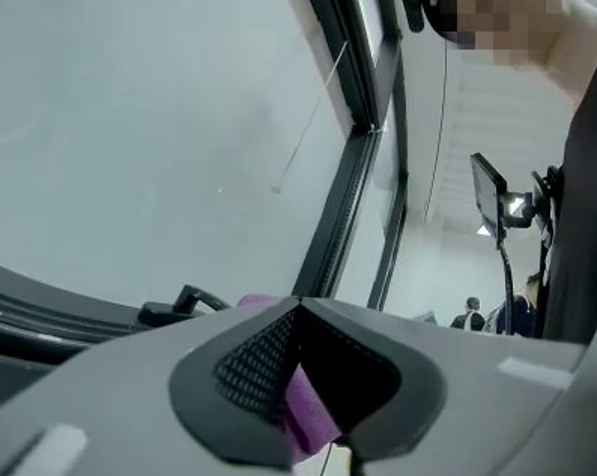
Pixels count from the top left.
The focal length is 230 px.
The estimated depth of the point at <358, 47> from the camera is 46.3 cm.
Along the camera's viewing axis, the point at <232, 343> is 7.5 cm out.
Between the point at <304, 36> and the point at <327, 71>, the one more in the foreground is the point at <304, 36>.
